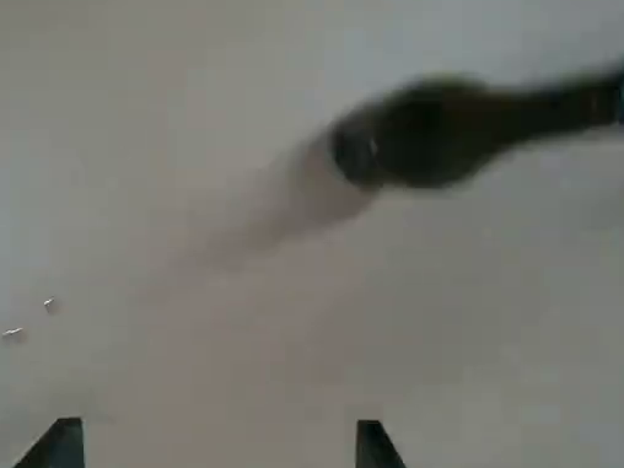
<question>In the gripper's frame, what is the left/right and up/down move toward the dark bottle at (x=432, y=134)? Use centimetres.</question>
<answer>12.9 cm right; 12.2 cm up</answer>
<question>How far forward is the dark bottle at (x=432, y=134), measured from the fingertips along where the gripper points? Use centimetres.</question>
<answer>18.1 cm</answer>
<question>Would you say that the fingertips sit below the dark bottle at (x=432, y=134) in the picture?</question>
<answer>yes</answer>
